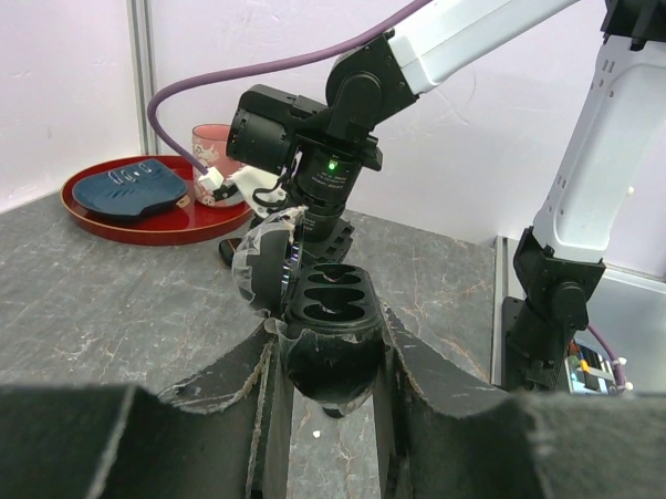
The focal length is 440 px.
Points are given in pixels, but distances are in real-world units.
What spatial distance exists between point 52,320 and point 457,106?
636 mm

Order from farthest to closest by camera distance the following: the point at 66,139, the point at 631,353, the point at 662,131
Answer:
the point at 66,139 → the point at 662,131 → the point at 631,353

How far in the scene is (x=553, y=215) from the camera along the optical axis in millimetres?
416

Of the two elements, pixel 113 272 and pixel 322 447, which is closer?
pixel 322 447

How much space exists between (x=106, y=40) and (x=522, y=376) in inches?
33.19

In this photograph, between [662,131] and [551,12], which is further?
[662,131]

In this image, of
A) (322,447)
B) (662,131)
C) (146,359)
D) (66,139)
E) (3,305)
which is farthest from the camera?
(66,139)

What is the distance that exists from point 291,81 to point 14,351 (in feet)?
1.910

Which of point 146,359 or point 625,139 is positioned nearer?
point 625,139

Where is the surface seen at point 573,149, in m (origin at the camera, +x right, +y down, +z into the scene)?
(0.222, -0.092, 0.394)

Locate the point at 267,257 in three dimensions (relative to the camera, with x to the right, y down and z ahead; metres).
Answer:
(-0.019, 0.002, 0.123)

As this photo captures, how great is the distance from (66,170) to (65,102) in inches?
4.53

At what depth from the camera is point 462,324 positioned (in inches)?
21.61

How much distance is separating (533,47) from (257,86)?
1.527ft

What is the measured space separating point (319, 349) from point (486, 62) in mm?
683

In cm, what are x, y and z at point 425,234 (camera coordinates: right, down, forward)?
(16.1, -2.7, 75.1)

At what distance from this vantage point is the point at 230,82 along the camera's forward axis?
0.813m

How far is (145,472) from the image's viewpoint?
0.030m

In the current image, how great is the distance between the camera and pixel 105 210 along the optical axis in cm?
62.2

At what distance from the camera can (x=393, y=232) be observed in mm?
740

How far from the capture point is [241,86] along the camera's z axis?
0.810 metres

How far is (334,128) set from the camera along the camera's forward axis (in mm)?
358

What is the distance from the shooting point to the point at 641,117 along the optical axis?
347 mm
